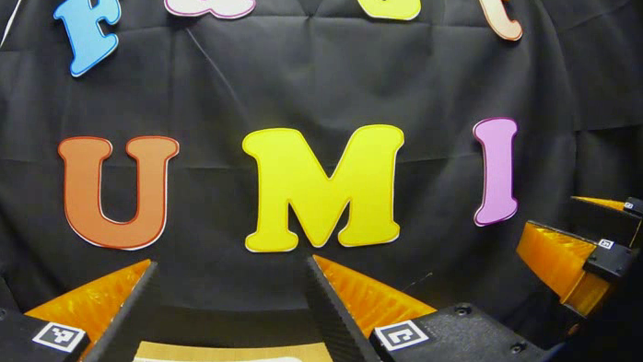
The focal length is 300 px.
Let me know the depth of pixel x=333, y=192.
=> It's roughly 57.0 cm from the lens.
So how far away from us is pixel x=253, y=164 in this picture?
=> It's 53.2 cm away.
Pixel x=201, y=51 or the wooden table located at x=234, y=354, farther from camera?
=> The farther one is the wooden table located at x=234, y=354.
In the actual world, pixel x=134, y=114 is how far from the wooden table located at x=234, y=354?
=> Somewhere around 68.1 cm.
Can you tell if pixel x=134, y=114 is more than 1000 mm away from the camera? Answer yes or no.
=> No
